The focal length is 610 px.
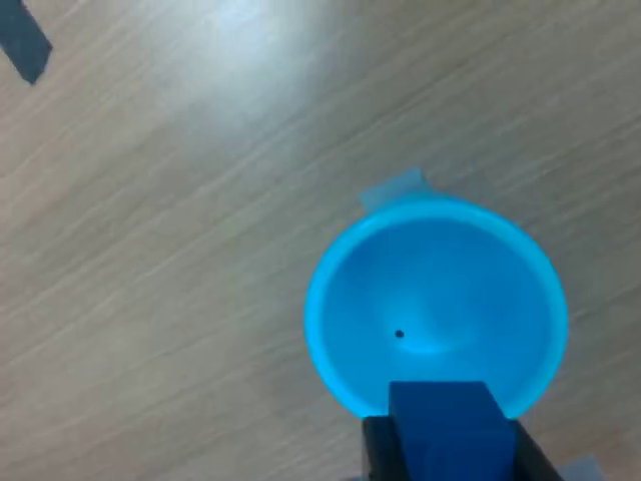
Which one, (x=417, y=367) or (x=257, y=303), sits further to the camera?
(x=257, y=303)

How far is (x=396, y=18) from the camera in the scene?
11.09 inches

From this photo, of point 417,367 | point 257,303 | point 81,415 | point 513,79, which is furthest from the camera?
point 81,415

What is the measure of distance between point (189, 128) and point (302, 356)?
0.438 ft

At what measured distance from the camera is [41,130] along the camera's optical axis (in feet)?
1.050

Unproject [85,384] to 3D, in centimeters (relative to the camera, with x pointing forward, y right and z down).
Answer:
(35.5, -13.4, 8.2)

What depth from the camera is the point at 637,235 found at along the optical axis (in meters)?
0.291

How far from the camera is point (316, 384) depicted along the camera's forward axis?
1.097 ft

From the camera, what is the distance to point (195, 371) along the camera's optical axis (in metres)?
0.343

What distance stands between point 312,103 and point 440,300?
0.116 meters

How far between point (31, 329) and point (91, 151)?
11.1cm

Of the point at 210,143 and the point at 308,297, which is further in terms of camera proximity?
the point at 210,143

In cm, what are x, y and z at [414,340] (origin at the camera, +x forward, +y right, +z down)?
(31.4, 4.8, 5.0)

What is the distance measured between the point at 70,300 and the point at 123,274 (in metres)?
0.036

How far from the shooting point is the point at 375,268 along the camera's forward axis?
305mm

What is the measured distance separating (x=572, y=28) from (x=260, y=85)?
14.3cm

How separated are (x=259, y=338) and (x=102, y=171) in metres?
0.120

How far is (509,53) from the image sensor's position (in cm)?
27.9

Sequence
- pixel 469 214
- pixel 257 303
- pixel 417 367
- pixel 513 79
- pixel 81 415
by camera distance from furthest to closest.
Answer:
pixel 81 415
pixel 257 303
pixel 417 367
pixel 513 79
pixel 469 214

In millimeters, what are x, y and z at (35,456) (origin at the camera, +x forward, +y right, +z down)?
(374, -171, 129)

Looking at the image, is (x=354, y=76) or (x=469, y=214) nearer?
(x=469, y=214)

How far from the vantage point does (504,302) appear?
0.954 feet

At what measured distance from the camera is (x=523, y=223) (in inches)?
11.69
